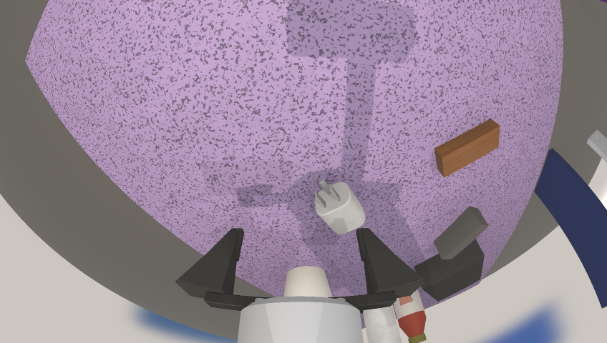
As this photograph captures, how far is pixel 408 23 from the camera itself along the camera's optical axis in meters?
0.106

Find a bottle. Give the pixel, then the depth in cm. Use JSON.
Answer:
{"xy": [411, 316], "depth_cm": 27.2}

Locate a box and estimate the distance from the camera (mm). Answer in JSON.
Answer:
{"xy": [452, 271], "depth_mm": 271}

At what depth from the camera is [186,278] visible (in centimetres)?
9.1

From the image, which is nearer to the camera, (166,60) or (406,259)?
(166,60)

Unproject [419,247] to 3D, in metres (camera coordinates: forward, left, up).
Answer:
(0.281, -0.170, -0.112)

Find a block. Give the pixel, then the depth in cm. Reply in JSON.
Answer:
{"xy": [467, 147], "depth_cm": 15.3}

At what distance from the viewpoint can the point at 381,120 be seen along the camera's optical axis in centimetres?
15.1

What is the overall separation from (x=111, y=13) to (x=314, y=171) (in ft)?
0.660

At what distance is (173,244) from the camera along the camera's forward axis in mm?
1323

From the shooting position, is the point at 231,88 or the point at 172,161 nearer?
the point at 231,88

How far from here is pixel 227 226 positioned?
0.217 metres

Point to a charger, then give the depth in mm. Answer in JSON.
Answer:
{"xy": [338, 208], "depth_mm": 166}

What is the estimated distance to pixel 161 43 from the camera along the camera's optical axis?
10.4 cm

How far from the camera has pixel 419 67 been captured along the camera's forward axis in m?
0.125

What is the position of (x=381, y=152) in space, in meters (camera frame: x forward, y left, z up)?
(0.170, -0.063, 0.015)

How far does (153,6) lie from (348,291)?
18.23 inches

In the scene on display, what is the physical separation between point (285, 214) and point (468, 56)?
0.693 feet

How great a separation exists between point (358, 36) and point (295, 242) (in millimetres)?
211

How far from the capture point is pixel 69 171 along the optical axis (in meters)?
0.858
